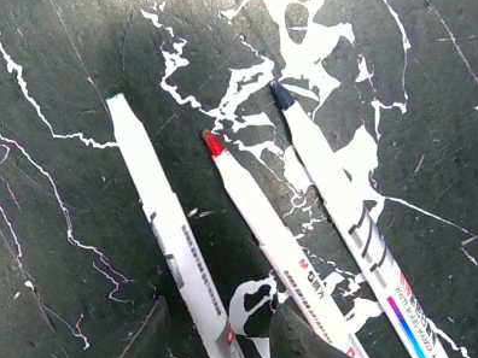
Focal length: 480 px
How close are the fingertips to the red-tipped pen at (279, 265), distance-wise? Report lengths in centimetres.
2.5 cm
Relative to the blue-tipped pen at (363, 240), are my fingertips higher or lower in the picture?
lower
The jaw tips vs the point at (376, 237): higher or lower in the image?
lower
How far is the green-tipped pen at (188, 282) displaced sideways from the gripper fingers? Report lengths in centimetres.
0.8 cm left
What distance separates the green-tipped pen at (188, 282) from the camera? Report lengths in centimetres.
13.9 cm
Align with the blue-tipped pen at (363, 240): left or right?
right
